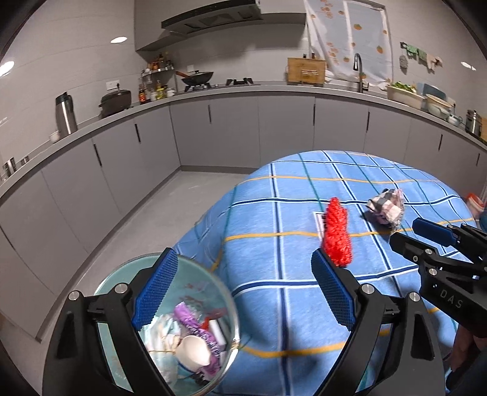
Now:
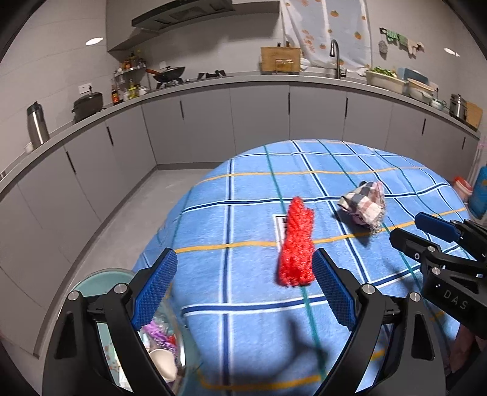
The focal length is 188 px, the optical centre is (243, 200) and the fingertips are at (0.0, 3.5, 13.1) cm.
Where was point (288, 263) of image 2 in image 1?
[332, 247]
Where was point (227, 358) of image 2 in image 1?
[285, 325]
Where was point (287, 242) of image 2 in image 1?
[329, 231]
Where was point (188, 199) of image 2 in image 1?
[235, 195]
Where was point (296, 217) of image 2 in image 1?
[335, 213]
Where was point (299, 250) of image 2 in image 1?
[340, 237]
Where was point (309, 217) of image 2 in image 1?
[344, 214]
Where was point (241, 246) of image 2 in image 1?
[290, 234]
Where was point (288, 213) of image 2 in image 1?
[326, 210]
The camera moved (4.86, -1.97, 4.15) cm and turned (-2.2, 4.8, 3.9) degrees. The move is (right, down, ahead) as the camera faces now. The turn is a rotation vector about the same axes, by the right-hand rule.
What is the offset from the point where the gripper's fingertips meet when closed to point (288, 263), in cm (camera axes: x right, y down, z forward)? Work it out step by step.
In image 1: (332, 247)
Lens distortion: significant, but it mostly cancels in the depth
Corrected for the turn = (332, 247) rotated by (2.2, -4.8, -3.9) degrees = (315, 233)
Shift in y = 233 − 263 = -30 px
Pixels from centre = 233 − 200 = 33 px
Depth = (focal length × move down − pixels from centre × move ahead) / shift = (188 × (-1.97) − 33 × 4.15) / (-30) = (-370.36 − 136.95) / (-30) = -507.31 / (-30) = 16.9 cm
Right of the camera ≈ 4.3 cm
Down from the camera ≈ 6.1 cm
From the fingertips = (right, down, depth) − fingertips = (4.3, 6.1, 16.9) − (0.0, 3.5, 13.1) = (4.3, 2.6, 3.8) cm
If I closed now, would that point be between the fingertips? no
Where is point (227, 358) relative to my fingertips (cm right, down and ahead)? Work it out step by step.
In image 1: (285, 325)
Lens distortion: too large to triangulate
Estimated depth ≈ 11.3 cm
Right of the camera ≈ -1.3 cm
Down from the camera ≈ 13.0 cm
From the fingertips = (right, down, depth) − fingertips = (-1.3, 13.0, 11.3) − (0.0, 3.5, 13.1) = (-1.3, 9.5, -1.8) cm
If I closed now, would that point be between the fingertips? no
